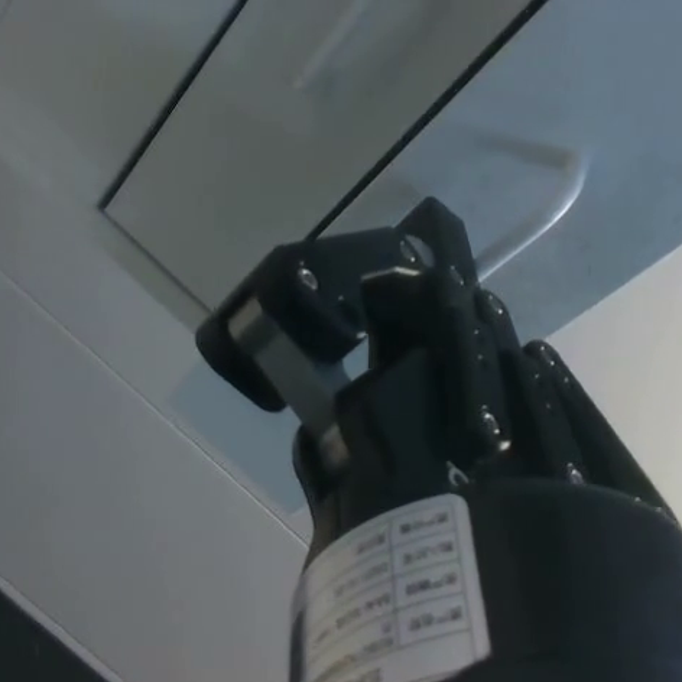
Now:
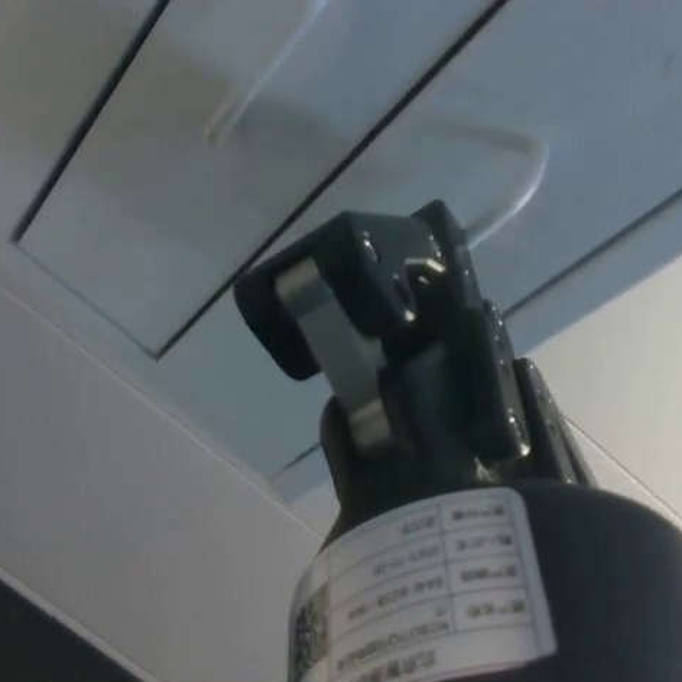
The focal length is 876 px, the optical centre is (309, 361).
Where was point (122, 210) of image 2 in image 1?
[205, 176]
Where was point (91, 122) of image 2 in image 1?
[184, 90]
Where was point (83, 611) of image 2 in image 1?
[107, 650]
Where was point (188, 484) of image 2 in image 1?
[220, 524]
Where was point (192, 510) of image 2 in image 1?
[223, 550]
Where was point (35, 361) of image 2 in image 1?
[78, 393]
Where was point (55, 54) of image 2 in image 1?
[156, 26]
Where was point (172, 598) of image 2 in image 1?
[197, 641]
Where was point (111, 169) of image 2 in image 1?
[199, 136]
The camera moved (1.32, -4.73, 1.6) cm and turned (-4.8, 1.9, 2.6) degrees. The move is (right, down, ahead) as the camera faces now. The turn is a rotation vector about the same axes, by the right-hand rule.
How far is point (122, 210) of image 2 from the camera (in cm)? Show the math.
Same point in image 1: (205, 176)
Lens distortion: small
Corrected for the turn = (205, 176) rotated by (4.8, -1.9, -2.6) degrees = (163, 102)
Shift in y = 102 - 210 = -108 px
Pixels from centre = 102 - 361 = -259 px
Depth = (focal length × move down - pixels from centre × move ahead) / shift = (876 × (-4.73) - (-259) × 1.6) / (-108) = (-4143.48 - (-414.4)) / (-108) = -3729.08 / (-108) = 34.5 cm
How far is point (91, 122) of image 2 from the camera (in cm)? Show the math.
Same point in image 1: (184, 90)
Lens distortion: small
Corrected for the turn = (184, 90) rotated by (4.8, -1.9, -2.6) degrees = (136, 12)
Shift in y = 12 - 122 = -110 px
Pixels from centre = 12 - 361 = -349 px
Depth = (focal length × move down - pixels from centre × move ahead) / shift = (876 × (-4.73) - (-349) × 1.6) / (-110) = (-4143.48 - (-558.4)) / (-110) = -3585.08 / (-110) = 32.6 cm
